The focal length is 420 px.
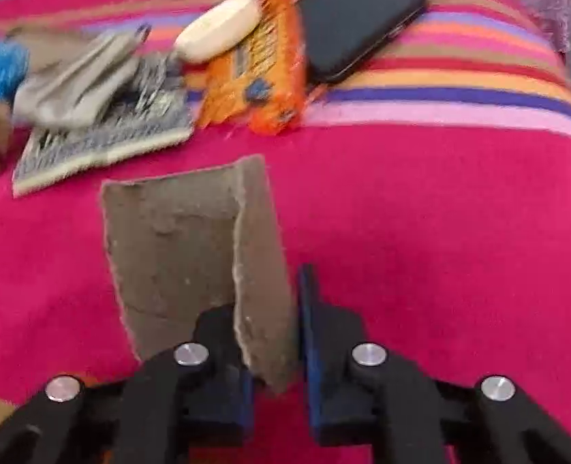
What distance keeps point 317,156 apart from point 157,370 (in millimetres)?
136

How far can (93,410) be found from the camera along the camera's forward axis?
70mm

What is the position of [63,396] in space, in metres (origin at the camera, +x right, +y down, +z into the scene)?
(-0.040, 0.032, 0.065)

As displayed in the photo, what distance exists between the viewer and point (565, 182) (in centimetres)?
16.7

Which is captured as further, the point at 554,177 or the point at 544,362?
the point at 554,177

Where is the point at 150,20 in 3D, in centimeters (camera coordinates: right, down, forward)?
(-11.4, -17.4, 30.7)

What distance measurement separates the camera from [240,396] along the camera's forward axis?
76 mm

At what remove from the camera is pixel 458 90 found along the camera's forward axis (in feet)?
0.703

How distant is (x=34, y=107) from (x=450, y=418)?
0.780 feet

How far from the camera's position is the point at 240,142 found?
0.200 meters

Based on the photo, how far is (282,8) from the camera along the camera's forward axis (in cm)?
23.6

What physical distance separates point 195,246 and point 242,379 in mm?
38

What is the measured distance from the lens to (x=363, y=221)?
6.47 inches

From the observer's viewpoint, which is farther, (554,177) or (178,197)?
(554,177)

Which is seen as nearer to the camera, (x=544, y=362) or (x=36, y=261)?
(x=544, y=362)

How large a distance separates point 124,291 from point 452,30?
0.278 metres

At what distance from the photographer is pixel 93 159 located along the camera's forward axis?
183 mm

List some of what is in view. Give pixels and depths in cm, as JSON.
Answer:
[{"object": "black tablet", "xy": [359, 24], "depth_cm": 24.8}, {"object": "flattened cardboard tube", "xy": [195, 256], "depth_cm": 10.5}]
